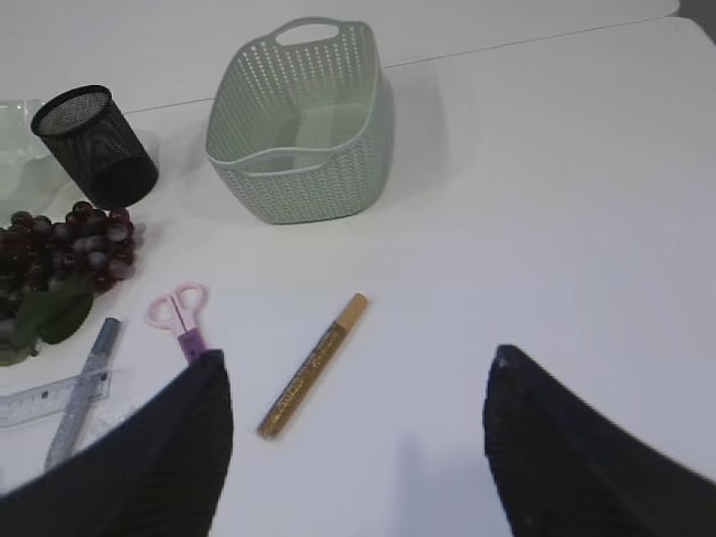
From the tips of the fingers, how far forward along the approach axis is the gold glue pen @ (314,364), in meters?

Approx. 0.234 meters

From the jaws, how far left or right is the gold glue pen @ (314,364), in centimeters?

Left: 2.6 centimeters

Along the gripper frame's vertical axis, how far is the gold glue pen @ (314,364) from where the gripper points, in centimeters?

Down: 17.3 centimeters

